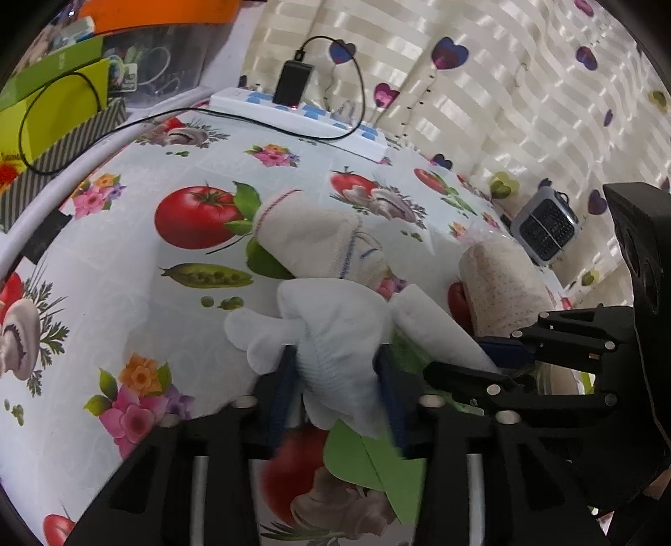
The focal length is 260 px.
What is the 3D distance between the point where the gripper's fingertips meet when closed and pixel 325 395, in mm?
28

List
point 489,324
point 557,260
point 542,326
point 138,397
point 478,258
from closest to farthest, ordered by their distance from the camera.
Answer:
point 138,397 → point 542,326 → point 489,324 → point 478,258 → point 557,260

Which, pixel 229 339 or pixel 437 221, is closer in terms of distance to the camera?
pixel 229 339

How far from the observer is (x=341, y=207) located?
0.23m

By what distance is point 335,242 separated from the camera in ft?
0.42

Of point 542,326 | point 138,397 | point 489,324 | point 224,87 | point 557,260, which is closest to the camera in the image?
point 138,397

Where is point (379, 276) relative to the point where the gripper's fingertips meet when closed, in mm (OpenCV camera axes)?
(24, -39, 9)

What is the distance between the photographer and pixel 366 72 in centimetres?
32.0

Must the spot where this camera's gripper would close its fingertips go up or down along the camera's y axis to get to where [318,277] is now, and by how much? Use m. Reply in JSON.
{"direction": "up", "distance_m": 0.039}

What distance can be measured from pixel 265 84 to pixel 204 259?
0.41 meters

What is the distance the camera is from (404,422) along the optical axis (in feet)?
0.23

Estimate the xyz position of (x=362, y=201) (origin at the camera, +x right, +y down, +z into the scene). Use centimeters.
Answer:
(2.8, -8.3, 24.6)

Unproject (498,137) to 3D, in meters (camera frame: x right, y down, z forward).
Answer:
(0.311, -0.282, 0.360)

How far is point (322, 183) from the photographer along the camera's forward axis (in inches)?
9.40

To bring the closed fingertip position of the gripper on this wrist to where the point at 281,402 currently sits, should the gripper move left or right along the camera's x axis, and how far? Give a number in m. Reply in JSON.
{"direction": "left", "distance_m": 0.018}

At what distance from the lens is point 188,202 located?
0.16 m

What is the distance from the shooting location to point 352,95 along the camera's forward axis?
0.36 meters

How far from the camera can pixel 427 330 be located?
0.13m

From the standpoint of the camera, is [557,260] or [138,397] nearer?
[138,397]

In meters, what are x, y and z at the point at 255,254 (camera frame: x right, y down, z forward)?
(-0.052, -0.020, 0.161)

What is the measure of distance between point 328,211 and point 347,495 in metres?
0.15

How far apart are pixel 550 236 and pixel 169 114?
642 mm

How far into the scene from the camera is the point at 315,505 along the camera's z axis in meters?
0.09

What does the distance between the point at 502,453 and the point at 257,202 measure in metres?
0.21

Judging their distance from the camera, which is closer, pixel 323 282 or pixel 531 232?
pixel 323 282

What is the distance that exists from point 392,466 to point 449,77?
1.616ft

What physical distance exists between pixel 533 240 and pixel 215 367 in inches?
20.54
